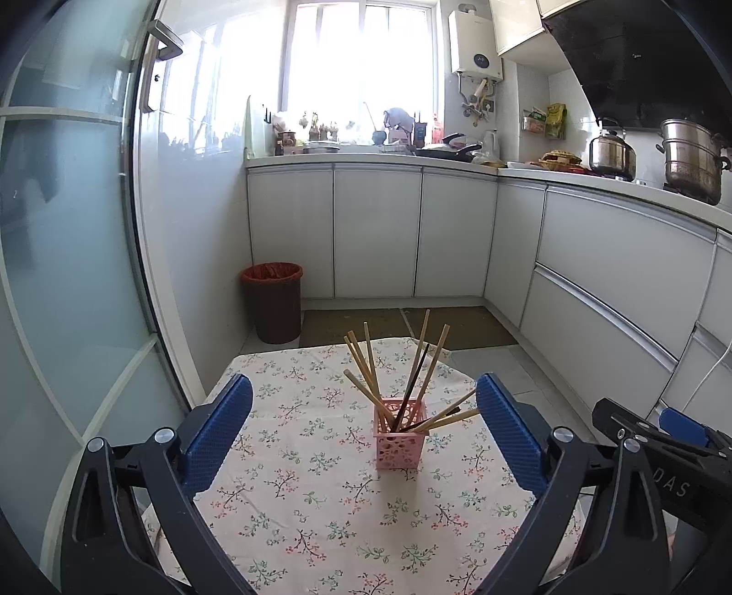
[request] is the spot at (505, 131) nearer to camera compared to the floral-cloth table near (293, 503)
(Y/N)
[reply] N
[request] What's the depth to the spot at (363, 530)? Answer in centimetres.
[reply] 29cm
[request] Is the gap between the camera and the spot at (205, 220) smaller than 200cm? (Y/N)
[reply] Y
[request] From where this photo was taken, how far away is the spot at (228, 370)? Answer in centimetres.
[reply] 59cm
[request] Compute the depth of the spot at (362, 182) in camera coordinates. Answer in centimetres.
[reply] 117cm
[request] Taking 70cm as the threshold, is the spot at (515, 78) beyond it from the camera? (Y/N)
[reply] Y
